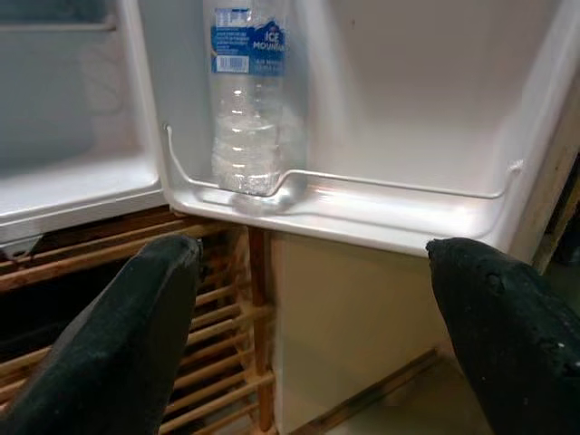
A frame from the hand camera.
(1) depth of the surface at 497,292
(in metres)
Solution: 0.070 metres
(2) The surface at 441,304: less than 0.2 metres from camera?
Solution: yes
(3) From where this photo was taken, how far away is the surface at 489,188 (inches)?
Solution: 10.1 inches
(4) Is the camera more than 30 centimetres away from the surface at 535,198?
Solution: no
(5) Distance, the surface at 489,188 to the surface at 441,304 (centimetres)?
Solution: 19.4 centimetres
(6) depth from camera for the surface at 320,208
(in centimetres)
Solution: 30.8 centimetres
